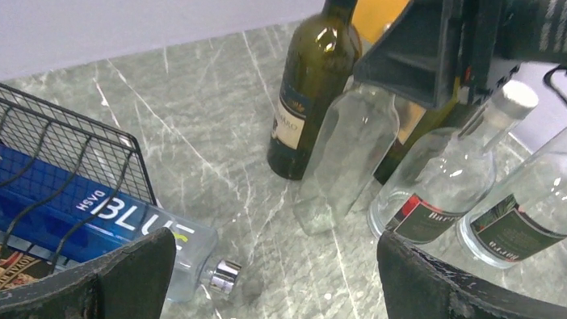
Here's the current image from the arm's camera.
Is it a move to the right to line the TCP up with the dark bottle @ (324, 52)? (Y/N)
Y

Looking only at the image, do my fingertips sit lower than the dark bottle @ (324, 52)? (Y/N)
Y.

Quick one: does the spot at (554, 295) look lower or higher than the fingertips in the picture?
In the picture, the spot at (554, 295) appears lower than the fingertips.

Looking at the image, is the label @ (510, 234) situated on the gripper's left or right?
From what I can see, right.

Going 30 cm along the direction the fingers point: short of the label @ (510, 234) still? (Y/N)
N

